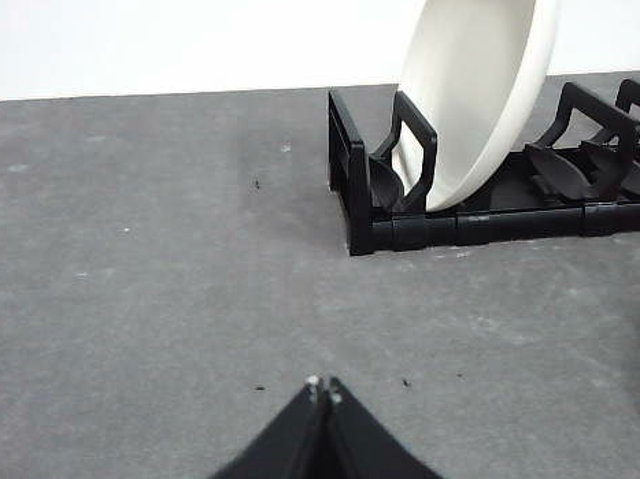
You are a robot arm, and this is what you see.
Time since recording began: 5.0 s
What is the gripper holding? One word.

nothing

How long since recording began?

5.0 s

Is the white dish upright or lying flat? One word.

upright

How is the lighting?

bright, washed out at the top

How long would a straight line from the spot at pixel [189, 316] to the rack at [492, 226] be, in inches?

8.2 inches

